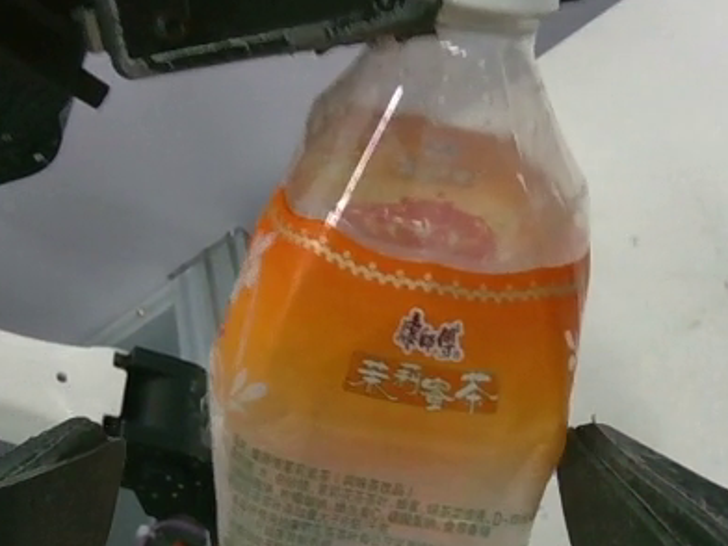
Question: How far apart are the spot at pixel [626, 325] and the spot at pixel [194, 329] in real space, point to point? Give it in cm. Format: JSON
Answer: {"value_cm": 39.7}

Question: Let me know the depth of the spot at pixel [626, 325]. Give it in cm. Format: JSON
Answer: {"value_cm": 50.4}

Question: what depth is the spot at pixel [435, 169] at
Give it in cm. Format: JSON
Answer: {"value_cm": 12.7}

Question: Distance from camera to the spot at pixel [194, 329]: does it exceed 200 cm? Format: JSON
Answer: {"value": false}

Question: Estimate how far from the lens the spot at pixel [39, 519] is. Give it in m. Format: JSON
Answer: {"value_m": 0.110}

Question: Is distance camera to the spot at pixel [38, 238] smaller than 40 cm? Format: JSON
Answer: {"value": false}

